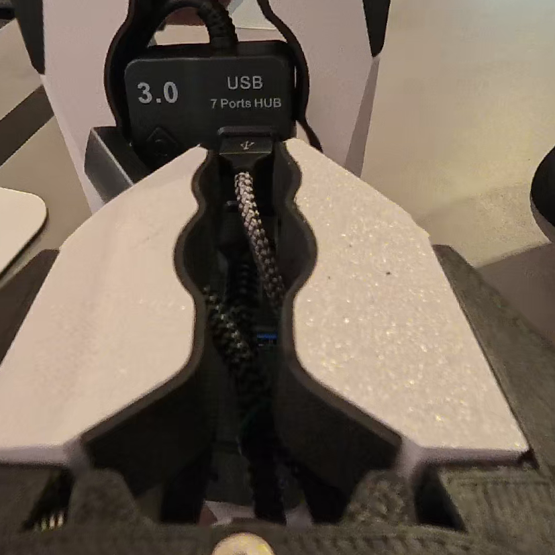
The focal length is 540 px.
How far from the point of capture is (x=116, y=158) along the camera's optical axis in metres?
0.136

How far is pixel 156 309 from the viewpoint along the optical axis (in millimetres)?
82

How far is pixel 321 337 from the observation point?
7.9cm

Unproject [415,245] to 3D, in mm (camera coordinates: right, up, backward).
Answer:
(23, 6, -95)

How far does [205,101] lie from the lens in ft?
0.457

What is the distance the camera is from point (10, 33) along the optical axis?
559 millimetres

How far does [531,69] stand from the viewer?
1.323ft

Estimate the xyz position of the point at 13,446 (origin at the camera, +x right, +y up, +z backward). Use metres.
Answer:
(-0.031, -0.019, -0.065)

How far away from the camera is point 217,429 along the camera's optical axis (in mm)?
126

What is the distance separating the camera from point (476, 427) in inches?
2.75

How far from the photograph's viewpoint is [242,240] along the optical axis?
0.132 m

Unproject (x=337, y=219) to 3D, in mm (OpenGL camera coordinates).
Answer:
(11, 11, -100)
